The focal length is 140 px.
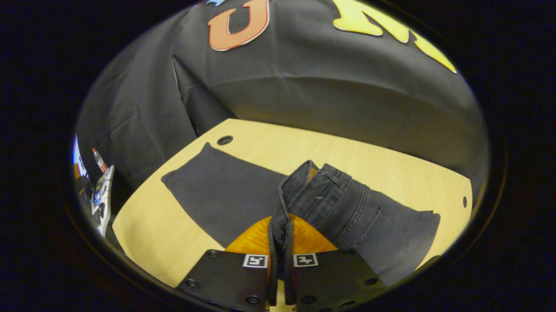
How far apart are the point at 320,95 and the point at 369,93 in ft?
0.40

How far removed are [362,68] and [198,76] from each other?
60.3 cm

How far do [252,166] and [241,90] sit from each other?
0.971 feet

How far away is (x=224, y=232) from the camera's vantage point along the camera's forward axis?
0.18 metres

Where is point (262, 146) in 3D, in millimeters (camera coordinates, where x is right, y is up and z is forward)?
(-45, 40, 366)

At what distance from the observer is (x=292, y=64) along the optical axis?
259mm

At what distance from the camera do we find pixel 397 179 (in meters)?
0.22

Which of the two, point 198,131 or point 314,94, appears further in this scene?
point 198,131

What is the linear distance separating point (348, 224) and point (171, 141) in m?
0.86

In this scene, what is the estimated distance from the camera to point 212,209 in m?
0.22

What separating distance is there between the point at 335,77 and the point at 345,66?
4.1 centimetres

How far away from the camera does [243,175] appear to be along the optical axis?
0.28 meters

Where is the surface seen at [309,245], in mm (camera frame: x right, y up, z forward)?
(23, -72, 83)

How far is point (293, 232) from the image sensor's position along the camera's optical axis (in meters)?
0.10

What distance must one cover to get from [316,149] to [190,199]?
0.32 m

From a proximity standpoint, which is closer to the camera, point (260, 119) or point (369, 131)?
point (369, 131)

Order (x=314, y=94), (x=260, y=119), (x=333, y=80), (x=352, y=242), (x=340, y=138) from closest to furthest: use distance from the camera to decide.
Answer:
(x=352, y=242), (x=333, y=80), (x=314, y=94), (x=340, y=138), (x=260, y=119)

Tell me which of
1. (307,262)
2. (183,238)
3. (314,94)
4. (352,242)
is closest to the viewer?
(307,262)

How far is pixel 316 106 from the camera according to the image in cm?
33.0

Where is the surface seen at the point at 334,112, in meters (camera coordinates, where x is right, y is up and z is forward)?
(0.142, 0.138, 0.317)

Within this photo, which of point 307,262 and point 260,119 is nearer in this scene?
point 307,262

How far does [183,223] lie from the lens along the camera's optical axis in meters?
0.20

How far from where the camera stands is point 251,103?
426 millimetres
